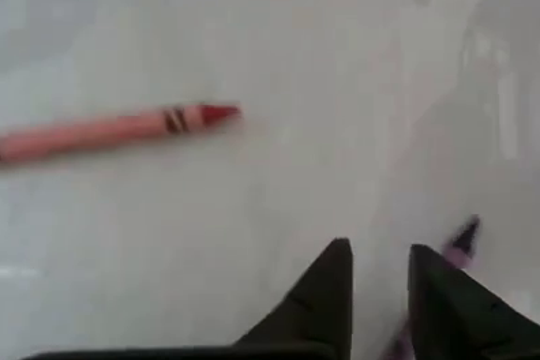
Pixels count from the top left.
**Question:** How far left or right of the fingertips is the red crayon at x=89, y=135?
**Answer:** Left by 9.4 cm.

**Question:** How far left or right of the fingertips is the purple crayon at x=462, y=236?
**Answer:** Right by 2.9 cm.

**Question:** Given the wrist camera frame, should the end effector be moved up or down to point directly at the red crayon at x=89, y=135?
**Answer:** Up.

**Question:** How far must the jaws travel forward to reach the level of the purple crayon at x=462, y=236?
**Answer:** About 3.1 cm.

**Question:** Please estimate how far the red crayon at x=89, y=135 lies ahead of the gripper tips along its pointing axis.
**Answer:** About 4.9 cm.

